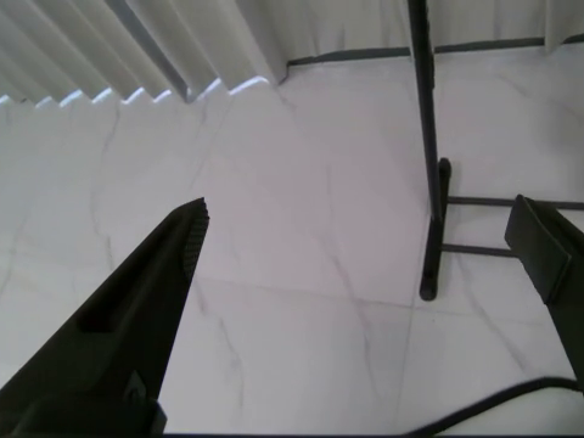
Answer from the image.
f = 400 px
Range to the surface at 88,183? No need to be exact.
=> 159 cm.
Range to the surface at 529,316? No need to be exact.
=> 82 cm.
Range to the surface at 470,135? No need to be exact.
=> 111 cm.
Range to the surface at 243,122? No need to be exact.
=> 147 cm.
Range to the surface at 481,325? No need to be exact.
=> 84 cm.
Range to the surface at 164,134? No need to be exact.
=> 159 cm.
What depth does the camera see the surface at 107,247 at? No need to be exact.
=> 137 cm.
